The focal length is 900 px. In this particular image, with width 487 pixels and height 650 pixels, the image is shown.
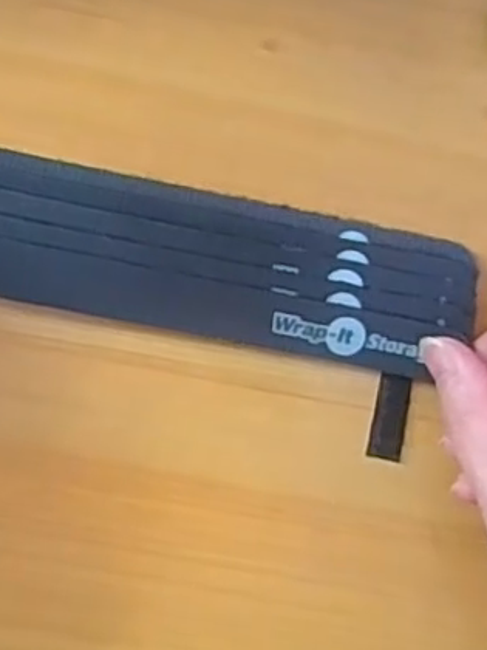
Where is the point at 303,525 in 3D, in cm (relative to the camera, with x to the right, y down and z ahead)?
(2.0, 6.4, 30.5)

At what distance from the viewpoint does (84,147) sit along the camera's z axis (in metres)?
0.29

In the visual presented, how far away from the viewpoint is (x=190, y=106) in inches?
11.46

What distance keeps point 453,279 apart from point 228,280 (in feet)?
0.25

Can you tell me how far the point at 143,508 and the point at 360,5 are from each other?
0.18 metres

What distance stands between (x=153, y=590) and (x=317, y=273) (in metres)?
0.12

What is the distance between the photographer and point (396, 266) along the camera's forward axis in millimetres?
296

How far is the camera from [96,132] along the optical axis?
11.43 inches

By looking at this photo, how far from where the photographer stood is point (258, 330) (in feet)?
0.96

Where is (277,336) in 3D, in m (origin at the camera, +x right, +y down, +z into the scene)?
(0.011, 0.003, 0.293)

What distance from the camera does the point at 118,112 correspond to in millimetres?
291

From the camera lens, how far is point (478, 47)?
300mm

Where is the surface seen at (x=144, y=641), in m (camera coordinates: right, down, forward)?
(-0.032, 0.101, 0.309)

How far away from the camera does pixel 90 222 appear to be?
289mm

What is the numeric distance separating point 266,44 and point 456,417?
13.4cm

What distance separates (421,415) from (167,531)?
9.2cm

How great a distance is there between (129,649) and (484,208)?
0.19m

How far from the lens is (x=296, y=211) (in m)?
0.29
